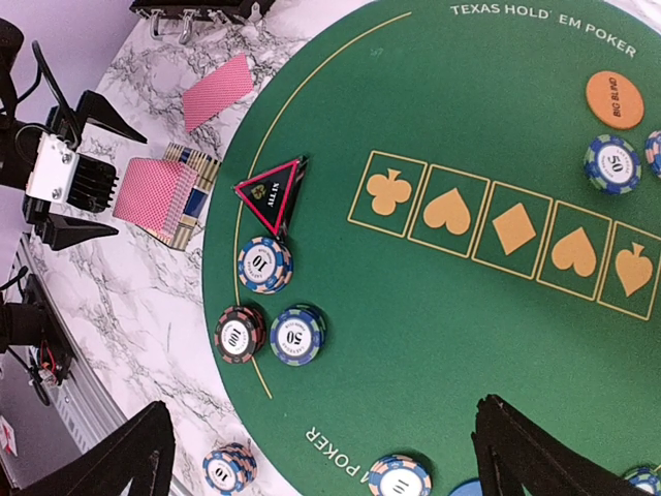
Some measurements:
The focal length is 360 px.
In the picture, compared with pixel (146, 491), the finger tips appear higher.
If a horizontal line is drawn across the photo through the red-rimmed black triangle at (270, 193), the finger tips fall below it.
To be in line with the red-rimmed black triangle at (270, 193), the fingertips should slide 1.6 in left.
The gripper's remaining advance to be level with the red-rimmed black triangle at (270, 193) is 7.9 in.
